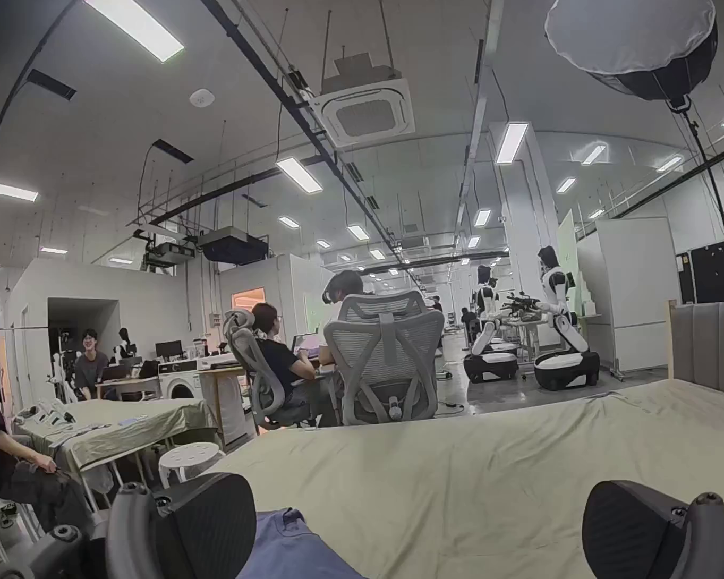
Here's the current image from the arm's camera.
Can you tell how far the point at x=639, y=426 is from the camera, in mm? 577
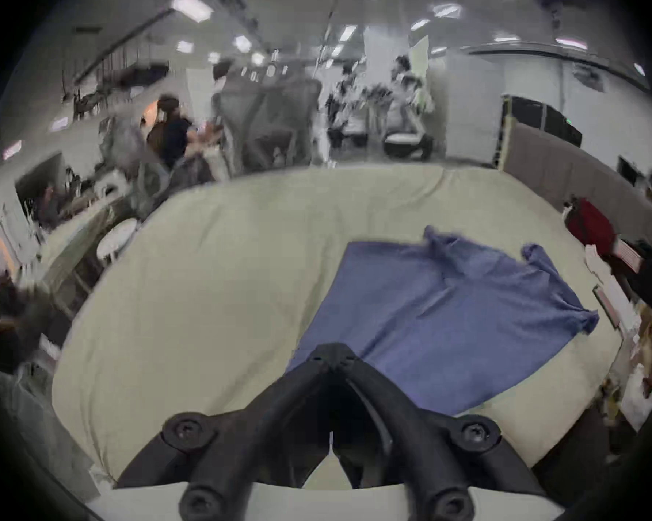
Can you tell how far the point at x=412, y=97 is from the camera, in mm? 1990
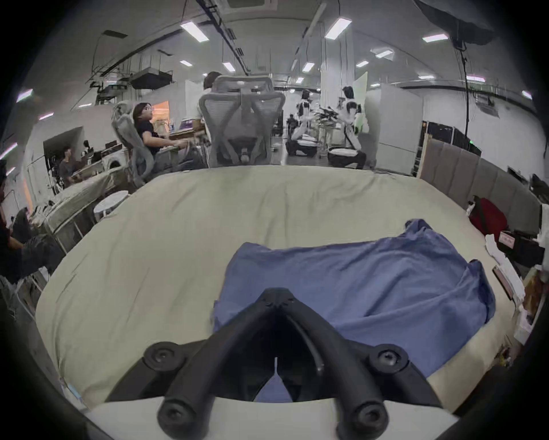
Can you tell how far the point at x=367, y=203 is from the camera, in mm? 535
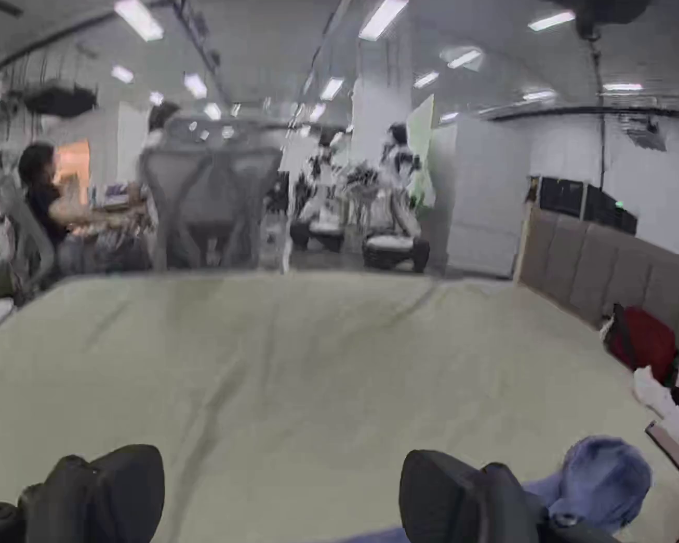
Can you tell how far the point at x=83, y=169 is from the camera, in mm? 4540
